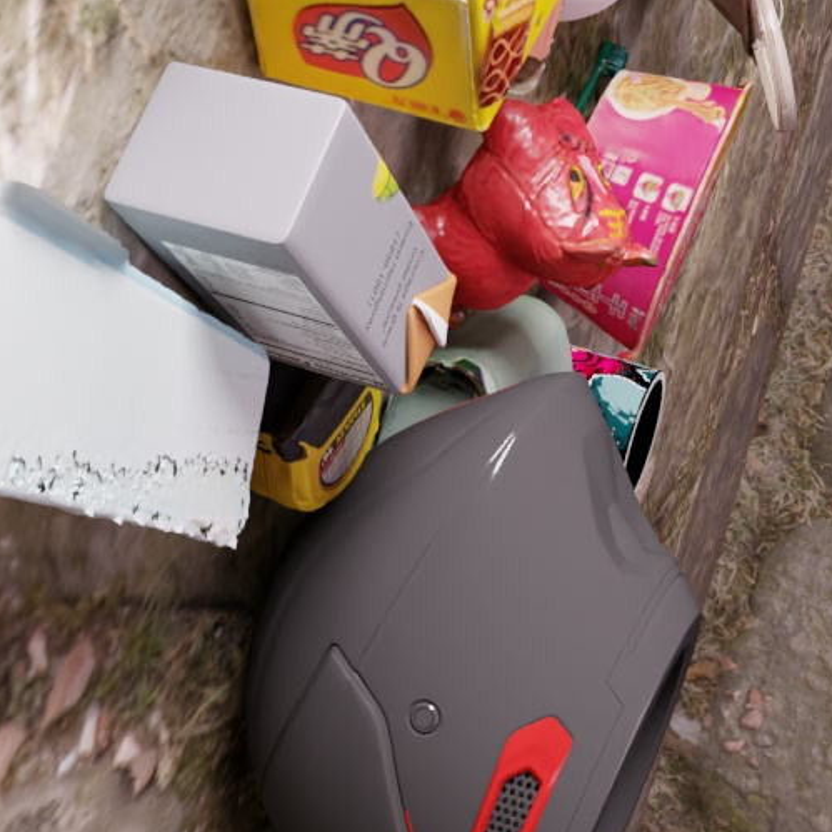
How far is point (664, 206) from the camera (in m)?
0.86
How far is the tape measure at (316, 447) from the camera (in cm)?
58.5
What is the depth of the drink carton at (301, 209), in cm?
49.2
